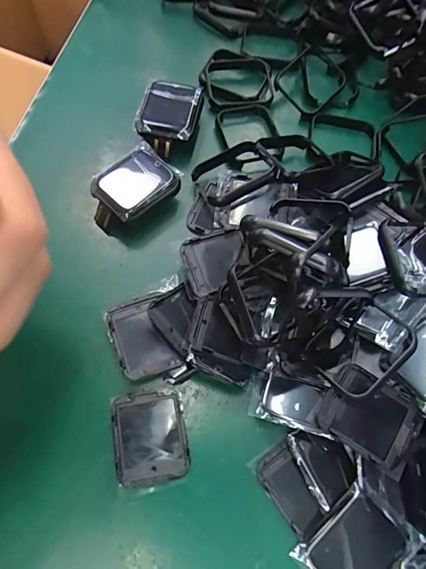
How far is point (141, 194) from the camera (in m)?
0.223
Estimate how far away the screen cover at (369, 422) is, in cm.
18.0
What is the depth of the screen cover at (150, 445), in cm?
18.8
